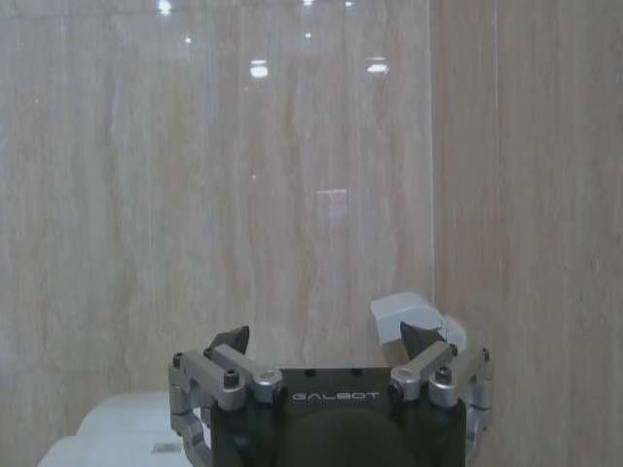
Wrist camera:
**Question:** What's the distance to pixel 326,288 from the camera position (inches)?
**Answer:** 27 inches

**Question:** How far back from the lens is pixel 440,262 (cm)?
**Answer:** 63 centimeters

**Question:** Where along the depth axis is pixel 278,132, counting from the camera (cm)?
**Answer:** 69 centimeters

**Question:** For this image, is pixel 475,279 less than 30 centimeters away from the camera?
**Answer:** No

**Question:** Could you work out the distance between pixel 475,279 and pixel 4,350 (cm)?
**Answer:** 95 centimeters

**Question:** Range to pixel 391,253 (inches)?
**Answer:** 26 inches

